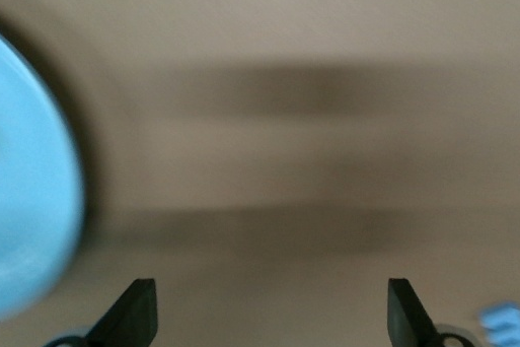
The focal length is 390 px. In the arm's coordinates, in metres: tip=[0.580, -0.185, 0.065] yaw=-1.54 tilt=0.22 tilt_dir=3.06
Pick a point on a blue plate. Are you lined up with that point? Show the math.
Blue plate: pixel (25, 168)
Where the gripper would land: (283, 206)
Gap right in the picture ≈ -0.144 m
Gap up in the picture ≈ 0.029 m
Picture right, in the arm's axes = (cos(yaw), sin(yaw)) = (cos(-1.54), sin(-1.54)) = (0.031, -1.000)
Picture up, in the arm's axes = (-sin(yaw), cos(yaw)) = (1.000, 0.031)
Move = gap right × picture right + gap up × picture up = -0.144 × (0.031, -1.000) + 0.029 × (1.000, 0.031) = (0.025, 0.145) m
Target = tip + move = (0.580, -0.185) + (0.025, 0.145) = (0.605, -0.040) m
Distance to move = √(0.025² + 0.145²) = 0.147 m
Lined up (within 0.02 m)? 0.147 ≥ 0.02, so no
